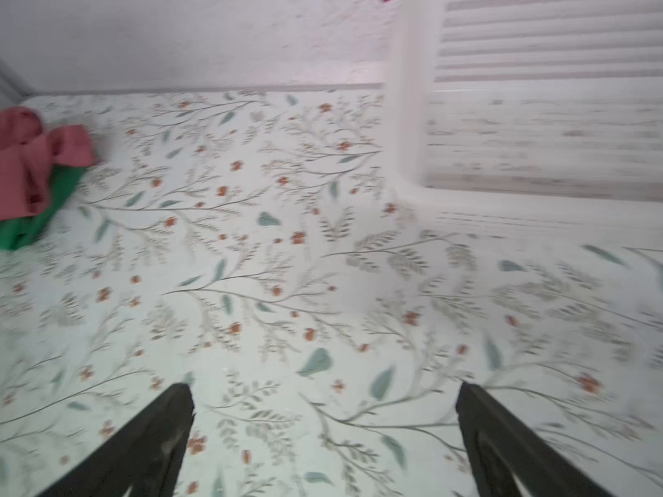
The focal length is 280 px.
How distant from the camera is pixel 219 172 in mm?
371

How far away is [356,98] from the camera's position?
1.279ft

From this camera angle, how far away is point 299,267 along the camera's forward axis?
298 millimetres

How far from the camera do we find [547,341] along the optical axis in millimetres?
239

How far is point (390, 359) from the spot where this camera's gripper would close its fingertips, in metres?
0.170

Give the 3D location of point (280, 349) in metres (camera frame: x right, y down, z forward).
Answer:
(-0.049, 0.090, 0.267)

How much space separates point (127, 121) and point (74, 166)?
108mm

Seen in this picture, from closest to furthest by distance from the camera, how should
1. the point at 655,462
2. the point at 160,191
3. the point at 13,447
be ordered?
the point at 655,462 < the point at 13,447 < the point at 160,191

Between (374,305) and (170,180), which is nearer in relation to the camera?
(374,305)

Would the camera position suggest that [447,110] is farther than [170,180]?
No

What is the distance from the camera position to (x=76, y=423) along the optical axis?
26.6 centimetres

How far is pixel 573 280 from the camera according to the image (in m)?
0.255

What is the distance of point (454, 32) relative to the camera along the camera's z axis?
0.312m

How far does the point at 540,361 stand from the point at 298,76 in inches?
18.24

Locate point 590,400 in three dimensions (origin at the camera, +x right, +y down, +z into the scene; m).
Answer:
(0.199, 0.109, 0.219)

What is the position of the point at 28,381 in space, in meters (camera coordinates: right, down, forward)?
(-0.320, 0.131, 0.290)

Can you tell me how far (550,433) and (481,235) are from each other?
0.160 m

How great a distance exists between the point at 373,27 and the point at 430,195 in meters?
0.302

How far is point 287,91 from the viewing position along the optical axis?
417 millimetres

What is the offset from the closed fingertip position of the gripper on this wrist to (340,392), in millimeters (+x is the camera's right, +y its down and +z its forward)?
(10, 69, 150)

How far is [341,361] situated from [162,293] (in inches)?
8.29

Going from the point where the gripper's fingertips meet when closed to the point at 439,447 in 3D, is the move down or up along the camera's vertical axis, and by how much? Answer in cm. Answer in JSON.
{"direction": "down", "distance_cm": 9.6}

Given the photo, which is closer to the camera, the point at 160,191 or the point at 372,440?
the point at 372,440

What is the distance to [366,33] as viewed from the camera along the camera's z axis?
375 millimetres

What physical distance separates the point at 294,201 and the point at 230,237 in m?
0.086

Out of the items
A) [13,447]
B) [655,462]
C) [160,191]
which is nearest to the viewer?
[655,462]

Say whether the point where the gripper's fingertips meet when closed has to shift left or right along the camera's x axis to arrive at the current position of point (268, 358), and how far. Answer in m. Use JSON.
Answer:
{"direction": "left", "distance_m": 0.058}
